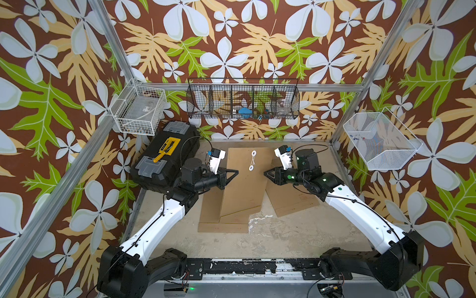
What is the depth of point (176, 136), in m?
1.020
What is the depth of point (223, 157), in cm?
67.1
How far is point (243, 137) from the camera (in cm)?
125.9
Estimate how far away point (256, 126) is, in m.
1.177
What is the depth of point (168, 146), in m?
0.967
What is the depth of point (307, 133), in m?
1.235
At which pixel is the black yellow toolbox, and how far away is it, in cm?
(154, 170), 85.7 cm
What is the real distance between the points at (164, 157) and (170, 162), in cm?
4.2
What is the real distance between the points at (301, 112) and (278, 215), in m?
0.620
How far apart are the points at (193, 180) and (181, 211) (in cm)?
10.5
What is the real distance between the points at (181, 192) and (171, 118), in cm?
69.2
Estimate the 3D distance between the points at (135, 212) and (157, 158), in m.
0.335
